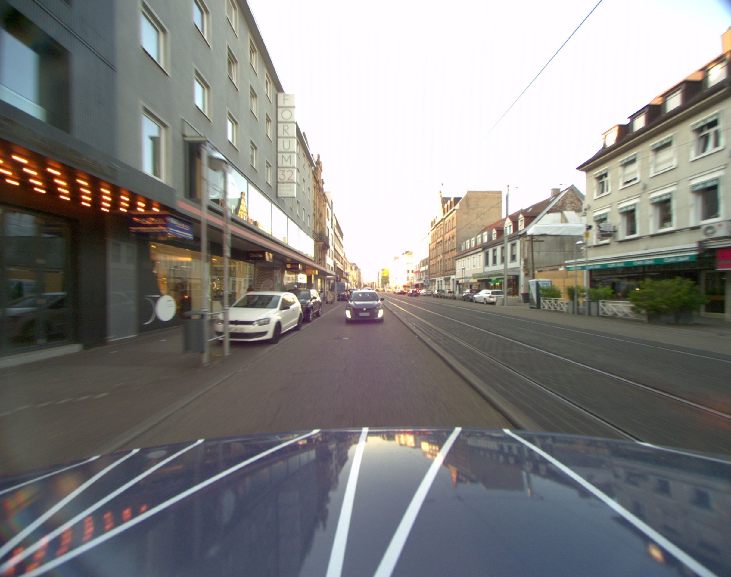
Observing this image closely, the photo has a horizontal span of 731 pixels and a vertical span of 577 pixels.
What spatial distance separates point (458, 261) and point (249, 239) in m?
44.1

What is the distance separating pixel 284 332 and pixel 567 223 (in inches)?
1271

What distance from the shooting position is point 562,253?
28487 mm

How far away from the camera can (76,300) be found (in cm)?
627

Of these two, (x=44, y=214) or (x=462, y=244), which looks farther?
(x=462, y=244)

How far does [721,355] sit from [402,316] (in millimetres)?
10407

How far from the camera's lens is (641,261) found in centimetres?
1465

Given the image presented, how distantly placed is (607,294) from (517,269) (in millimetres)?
13841

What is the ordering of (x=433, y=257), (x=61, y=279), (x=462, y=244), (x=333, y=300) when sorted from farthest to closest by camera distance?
(x=433, y=257) → (x=462, y=244) → (x=333, y=300) → (x=61, y=279)

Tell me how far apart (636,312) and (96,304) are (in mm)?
19894

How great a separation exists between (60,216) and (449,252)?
178ft

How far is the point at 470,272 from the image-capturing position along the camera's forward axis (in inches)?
1719

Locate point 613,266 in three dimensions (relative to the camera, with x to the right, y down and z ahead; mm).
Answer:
(14846, -1333, 16357)

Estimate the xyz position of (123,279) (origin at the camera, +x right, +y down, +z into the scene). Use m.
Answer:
(-6.52, -0.25, 7.42)

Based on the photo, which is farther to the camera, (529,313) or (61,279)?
(529,313)

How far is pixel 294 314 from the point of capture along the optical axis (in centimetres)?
935

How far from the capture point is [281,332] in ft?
26.8

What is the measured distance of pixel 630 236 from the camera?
695 inches

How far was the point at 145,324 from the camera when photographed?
8.18 m

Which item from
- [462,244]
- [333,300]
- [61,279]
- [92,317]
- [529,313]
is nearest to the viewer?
[61,279]

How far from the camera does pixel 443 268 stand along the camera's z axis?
5909 centimetres

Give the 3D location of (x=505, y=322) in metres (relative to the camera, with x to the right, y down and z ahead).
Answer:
(6.16, 1.52, 11.98)

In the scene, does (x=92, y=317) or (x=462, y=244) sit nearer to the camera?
(x=92, y=317)
